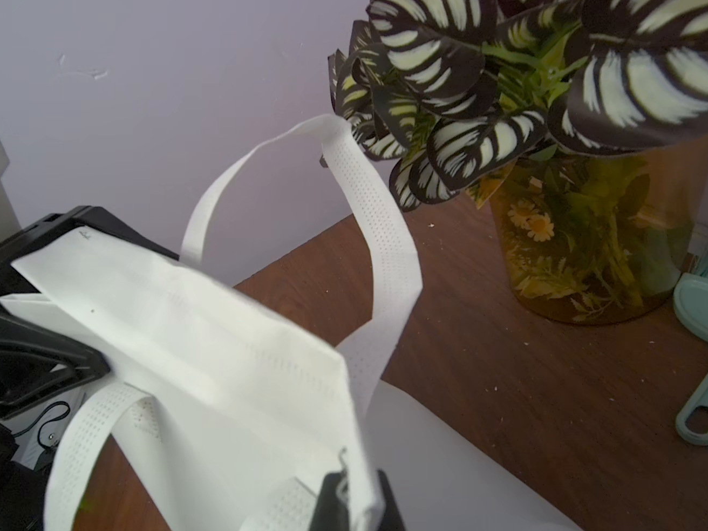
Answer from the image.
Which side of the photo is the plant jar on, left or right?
Right.
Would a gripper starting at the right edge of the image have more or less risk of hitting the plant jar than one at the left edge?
More.
